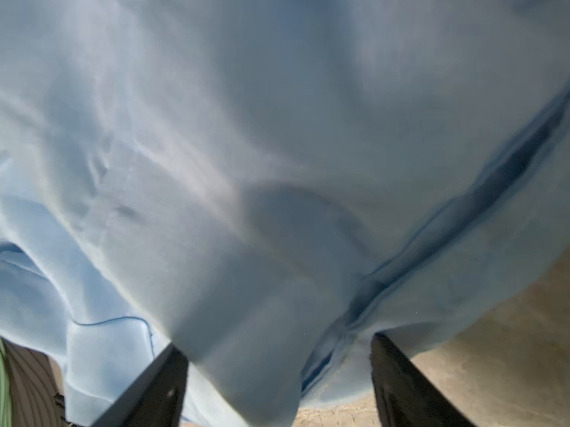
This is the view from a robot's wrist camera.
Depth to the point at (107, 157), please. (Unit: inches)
About 2.7in from the camera.
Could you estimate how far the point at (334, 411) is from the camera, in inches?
Estimated at 5.4in.
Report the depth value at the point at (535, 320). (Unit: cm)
Approximately 8.6cm.
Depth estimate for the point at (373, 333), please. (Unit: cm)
Its depth is about 9.6cm.
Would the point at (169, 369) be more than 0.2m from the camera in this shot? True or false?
False.
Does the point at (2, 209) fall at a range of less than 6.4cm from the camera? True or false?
False.
